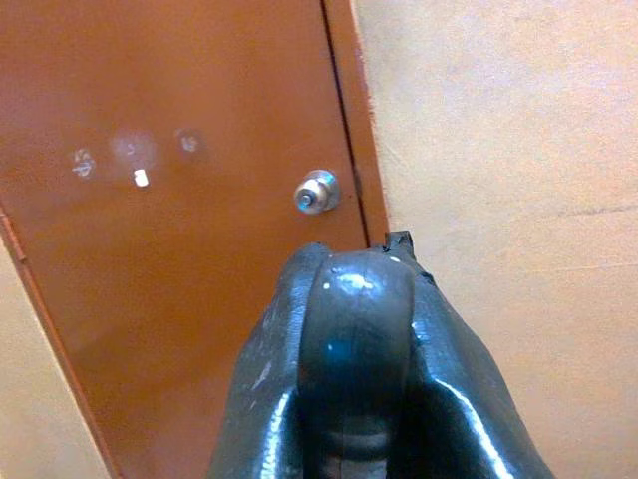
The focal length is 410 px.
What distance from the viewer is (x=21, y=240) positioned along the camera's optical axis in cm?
85.3

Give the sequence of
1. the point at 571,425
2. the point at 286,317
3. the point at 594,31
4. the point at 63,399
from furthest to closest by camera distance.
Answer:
the point at 63,399 → the point at 571,425 → the point at 594,31 → the point at 286,317

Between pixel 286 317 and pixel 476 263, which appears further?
pixel 476 263

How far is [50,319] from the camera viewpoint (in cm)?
89.5

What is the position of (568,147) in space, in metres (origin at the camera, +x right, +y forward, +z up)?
(0.279, 0.454, 0.097)

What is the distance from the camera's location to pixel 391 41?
0.484 meters

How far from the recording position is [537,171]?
0.473 m

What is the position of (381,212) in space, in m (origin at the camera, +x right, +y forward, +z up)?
(0.079, 0.526, 0.028)

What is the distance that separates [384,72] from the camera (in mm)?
500

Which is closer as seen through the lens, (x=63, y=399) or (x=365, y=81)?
(x=365, y=81)

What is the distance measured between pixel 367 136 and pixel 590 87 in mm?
241

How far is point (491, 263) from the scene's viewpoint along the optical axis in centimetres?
52.6

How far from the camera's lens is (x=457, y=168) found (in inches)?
19.76

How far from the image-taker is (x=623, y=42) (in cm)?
40.9

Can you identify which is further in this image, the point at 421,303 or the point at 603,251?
the point at 603,251

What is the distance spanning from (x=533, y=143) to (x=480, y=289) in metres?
0.197

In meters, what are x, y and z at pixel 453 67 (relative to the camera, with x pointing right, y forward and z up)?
(0.153, 0.466, 0.191)

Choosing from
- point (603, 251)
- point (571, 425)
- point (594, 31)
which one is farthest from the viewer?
point (571, 425)

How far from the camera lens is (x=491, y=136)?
1.562 ft

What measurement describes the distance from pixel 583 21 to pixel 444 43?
0.444 ft

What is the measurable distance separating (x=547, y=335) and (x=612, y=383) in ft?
0.327

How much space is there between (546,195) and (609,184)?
6.2 cm

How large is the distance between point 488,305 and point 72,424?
3.447 ft
